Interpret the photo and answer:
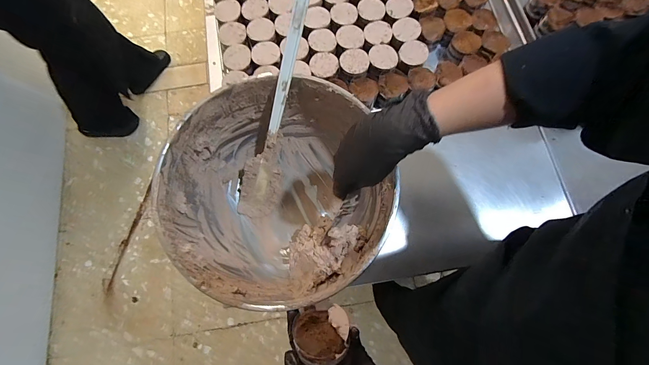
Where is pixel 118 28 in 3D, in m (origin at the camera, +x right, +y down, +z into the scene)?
(-1.085, -0.813, 1.583)

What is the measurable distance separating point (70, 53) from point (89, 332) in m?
1.055

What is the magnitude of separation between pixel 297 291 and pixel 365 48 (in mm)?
487

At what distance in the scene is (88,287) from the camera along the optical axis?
4.093 ft

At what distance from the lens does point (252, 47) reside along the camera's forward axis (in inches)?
24.40

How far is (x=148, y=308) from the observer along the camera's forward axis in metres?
1.218

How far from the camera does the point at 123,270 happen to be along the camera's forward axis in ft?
4.136

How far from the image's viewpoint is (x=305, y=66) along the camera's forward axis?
595 millimetres

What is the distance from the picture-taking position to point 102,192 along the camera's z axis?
1365 mm

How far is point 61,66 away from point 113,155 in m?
0.452

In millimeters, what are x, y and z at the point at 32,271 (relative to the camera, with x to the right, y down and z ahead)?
(-1371, 417, 1412)

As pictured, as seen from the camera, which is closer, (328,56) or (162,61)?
(328,56)

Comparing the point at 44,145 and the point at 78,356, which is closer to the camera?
the point at 78,356

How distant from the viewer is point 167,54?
1.521 m

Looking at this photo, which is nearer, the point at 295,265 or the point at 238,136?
the point at 295,265

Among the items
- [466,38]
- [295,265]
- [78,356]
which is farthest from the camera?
[78,356]

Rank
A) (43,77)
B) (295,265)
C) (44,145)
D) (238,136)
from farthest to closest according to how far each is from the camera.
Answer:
(44,145) → (43,77) → (238,136) → (295,265)

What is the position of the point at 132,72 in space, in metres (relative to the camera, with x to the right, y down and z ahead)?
(-0.809, -0.464, 1.266)

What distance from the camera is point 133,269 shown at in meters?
1.262

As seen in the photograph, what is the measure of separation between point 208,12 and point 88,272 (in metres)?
1.198

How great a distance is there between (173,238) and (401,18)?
597mm

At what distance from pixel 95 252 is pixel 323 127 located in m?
1.289

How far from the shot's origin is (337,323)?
0.306 m
